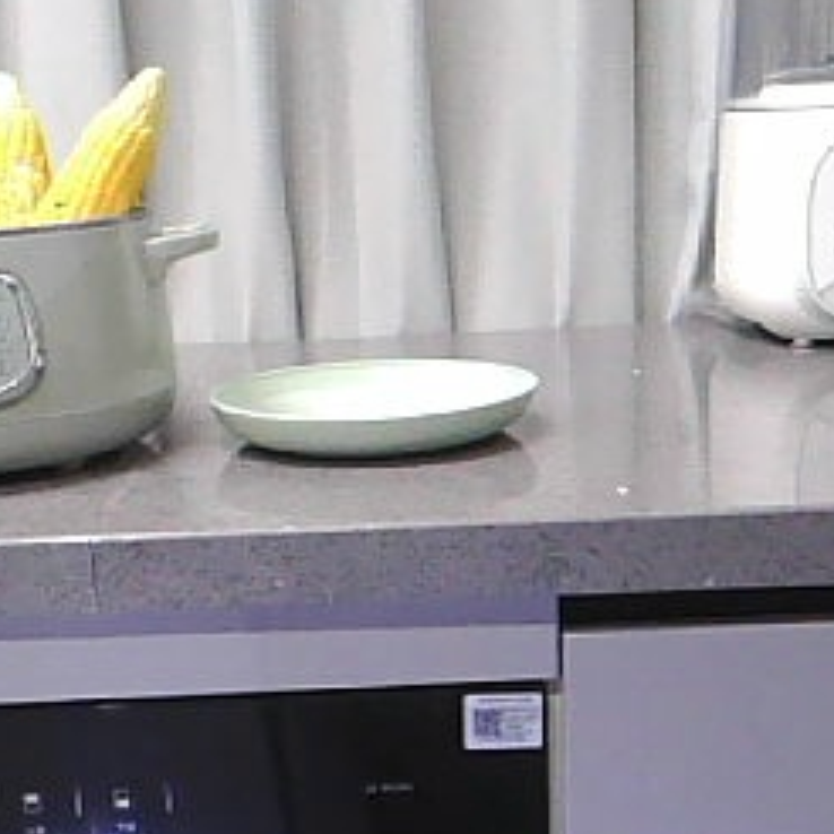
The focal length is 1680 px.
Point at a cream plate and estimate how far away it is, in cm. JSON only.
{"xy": [445, 415], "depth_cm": 92.3}
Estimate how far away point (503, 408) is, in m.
0.944
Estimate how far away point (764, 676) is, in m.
0.839
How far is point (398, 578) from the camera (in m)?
0.815
